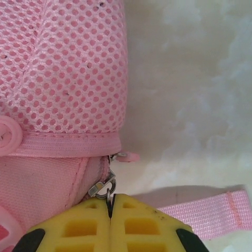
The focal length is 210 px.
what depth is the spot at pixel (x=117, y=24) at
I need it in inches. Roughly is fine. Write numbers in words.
Three inches.

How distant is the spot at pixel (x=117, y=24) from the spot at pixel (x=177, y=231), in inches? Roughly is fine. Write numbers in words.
Three inches.

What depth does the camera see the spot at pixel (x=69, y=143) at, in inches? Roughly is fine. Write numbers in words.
Three inches.

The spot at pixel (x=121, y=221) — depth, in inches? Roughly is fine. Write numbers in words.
Three inches.

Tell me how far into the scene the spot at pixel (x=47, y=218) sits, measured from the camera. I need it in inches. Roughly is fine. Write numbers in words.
Three inches.

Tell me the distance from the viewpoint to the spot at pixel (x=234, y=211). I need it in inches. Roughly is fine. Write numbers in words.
Six inches.

